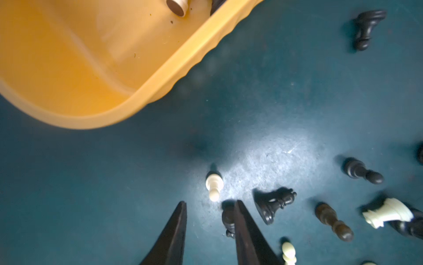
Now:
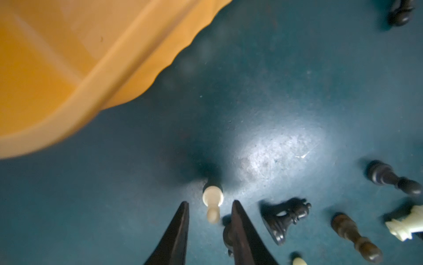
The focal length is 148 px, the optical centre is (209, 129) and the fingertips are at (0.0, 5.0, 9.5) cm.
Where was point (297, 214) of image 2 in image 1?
[284, 200]
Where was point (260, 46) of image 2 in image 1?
[253, 63]
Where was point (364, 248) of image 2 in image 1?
[338, 229]
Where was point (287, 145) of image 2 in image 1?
[276, 142]
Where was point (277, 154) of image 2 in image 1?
[267, 149]
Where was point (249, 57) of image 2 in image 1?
[245, 71]
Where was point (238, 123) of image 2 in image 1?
[236, 122]
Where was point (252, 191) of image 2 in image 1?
[247, 180]
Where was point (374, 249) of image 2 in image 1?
[346, 229]
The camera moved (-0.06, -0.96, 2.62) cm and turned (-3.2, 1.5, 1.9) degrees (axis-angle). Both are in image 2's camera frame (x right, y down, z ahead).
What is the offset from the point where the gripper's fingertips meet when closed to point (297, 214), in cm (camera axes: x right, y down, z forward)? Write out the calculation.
Match in image 1: (284, 200)
Lens distortion: small
Corrected for the turn = (284, 200) rotated by (3.2, -1.5, -1.9) degrees = (280, 187)
Parallax in y = 187 - 214 = -27 px
Pixels from centre = 187 - 129 = 58 px
Depth = (focal length * move down - pixels from centre * move ahead) / parallax = (148 * (-0.96) - 58 * 2.62) / (-27) = (-142.08 - 151.96) / (-27) = -294.04 / (-27) = 10.9 cm
Right of the camera ≈ 6.5 cm
Down from the camera ≈ 5.9 cm
From the fingertips = (right, down, depth) - fingertips = (6.5, 5.9, 10.9) - (0.0, 5.0, 9.5) = (6.5, 0.9, 1.4) cm
Between the fingers? no
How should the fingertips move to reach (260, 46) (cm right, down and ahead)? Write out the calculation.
Match in image 1: (253, 63)
Lens distortion: small
Corrected for the turn = (253, 63) rotated by (3.2, -1.5, -1.9) degrees = (248, 52)
Parallax in x = 248 - 260 = -12 px
Pixels from centre = 248 - 209 = 39 px
Depth = (focal length * move right - pixels from centre * move ahead) / parallax = (148 * (-0.06) - 39 * 2.62) / (-12) = (-8.88 - 102.18) / (-12) = -111.06 / (-12) = 9.3 cm
Right of the camera ≈ 3.2 cm
Down from the camera ≈ -4.8 cm
From the fingertips = (right, down, depth) - fingertips = (3.2, -4.8, 9.3) - (0.0, 5.0, 9.5) = (3.2, -9.8, -0.2) cm
Between the fingers? no
